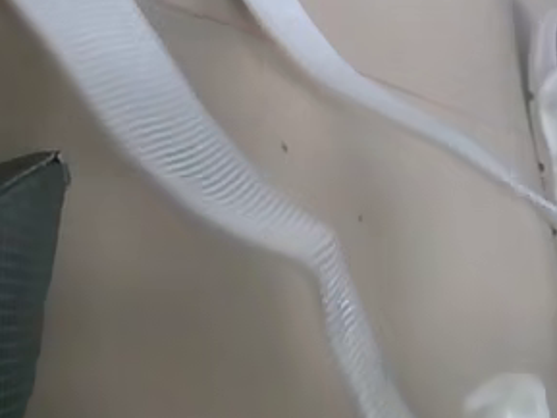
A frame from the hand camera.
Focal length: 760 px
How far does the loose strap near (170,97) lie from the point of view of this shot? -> 11.3cm.
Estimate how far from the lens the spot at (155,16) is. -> 12.9cm.
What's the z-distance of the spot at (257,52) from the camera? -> 15.3cm.
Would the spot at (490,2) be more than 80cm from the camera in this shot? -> No.
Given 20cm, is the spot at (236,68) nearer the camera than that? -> Yes.
